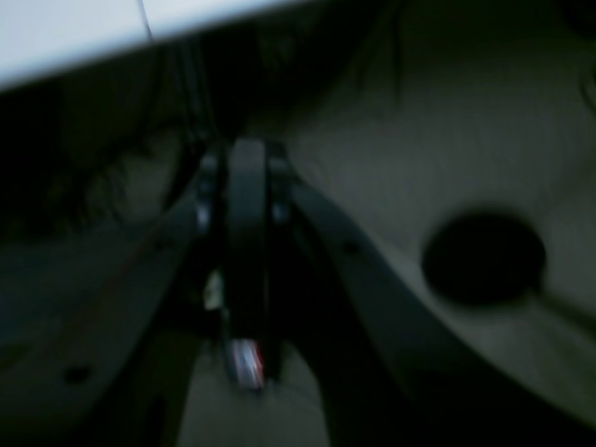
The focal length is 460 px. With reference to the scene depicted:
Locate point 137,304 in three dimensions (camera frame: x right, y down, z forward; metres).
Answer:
(-0.025, 0.012, 0.069)

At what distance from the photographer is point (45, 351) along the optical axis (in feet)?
0.194

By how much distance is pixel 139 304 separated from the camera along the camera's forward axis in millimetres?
69

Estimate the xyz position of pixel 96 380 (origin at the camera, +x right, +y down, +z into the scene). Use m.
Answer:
(-0.025, 0.020, 0.055)

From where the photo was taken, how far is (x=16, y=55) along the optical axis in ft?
0.604

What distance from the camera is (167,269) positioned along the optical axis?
0.251 feet

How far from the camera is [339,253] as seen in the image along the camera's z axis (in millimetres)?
81

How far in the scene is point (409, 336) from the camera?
0.215ft

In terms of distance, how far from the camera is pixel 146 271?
0.076 m

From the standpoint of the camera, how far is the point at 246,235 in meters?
0.090

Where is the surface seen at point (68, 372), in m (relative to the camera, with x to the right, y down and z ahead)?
(-0.030, 0.019, 0.057)

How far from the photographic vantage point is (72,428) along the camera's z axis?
0.158ft
